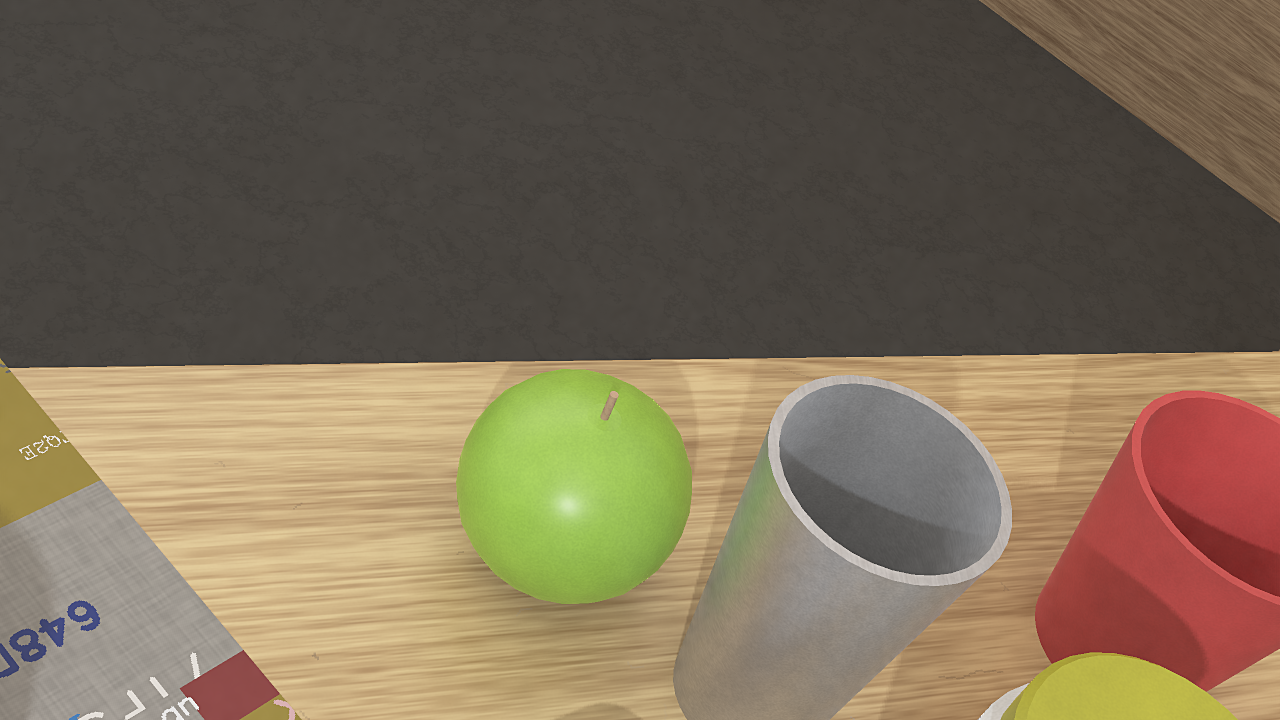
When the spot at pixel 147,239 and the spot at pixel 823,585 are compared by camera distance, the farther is the spot at pixel 147,239.
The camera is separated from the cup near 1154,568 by 446 mm.
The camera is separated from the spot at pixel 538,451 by 419 mm.
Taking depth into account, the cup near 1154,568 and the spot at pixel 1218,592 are 20 mm apart.
